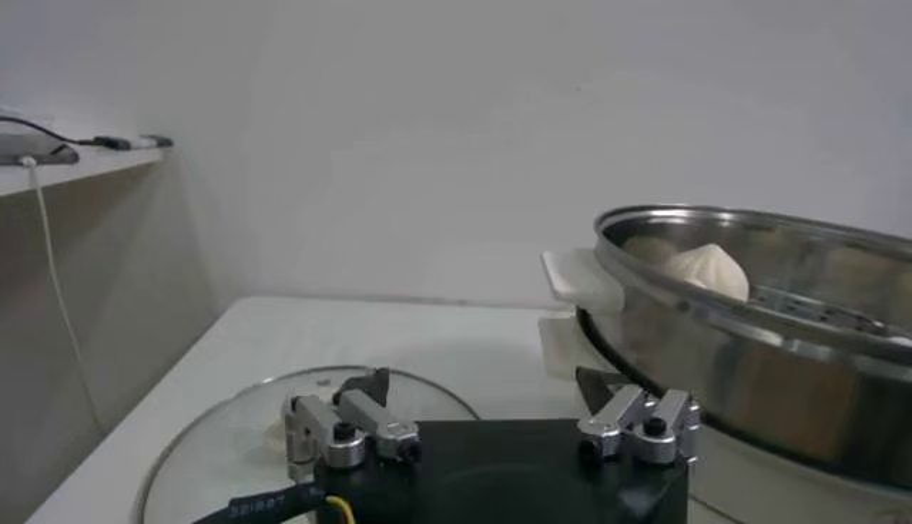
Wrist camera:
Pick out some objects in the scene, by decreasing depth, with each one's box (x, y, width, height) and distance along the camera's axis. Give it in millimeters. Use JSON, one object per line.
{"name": "white wall shelf", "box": [0, 148, 164, 49], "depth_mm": 489}
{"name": "gray electronic device", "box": [0, 134, 80, 31], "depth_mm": 462}
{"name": "glass pot lid", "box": [138, 366, 339, 158], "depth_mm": 409}
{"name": "white steamed bun", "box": [664, 243, 86, 59], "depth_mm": 396}
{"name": "stainless steel steamer pot", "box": [590, 205, 322, 283], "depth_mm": 217}

